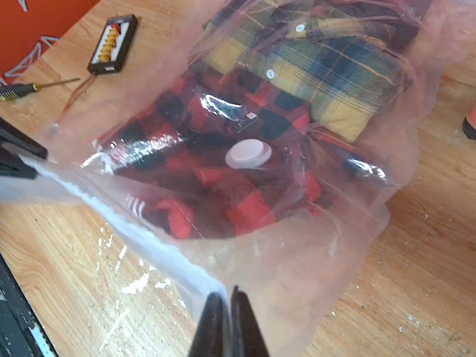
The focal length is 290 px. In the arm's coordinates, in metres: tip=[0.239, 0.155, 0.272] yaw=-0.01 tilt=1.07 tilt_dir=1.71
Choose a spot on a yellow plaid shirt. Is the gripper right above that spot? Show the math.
Yellow plaid shirt: pixel (315, 69)
Spot straight below the gripper: (229, 312)
Error right in the picture ≈ 0.064 m
Error up in the picture ≈ 0.268 m
Picture right, in the arm's axes = (cos(yaw), sin(yaw)) = (cos(-0.01), sin(-0.01)) = (1.000, -0.010)
Picture up, in the arm's axes = (-sin(yaw), cos(yaw)) = (0.010, 1.000)
Move = error right × picture right + error up × picture up = 0.064 × (1.000, -0.010) + 0.268 × (0.010, 1.000) = (0.067, 0.267) m
Target = tip + move = (0.239, 0.155) + (0.067, 0.267) = (0.306, 0.422) m
Distance to move = √(0.067² + 0.267²) = 0.275 m
Lined up (within 0.02 m)? 0.275 ≥ 0.02, so no
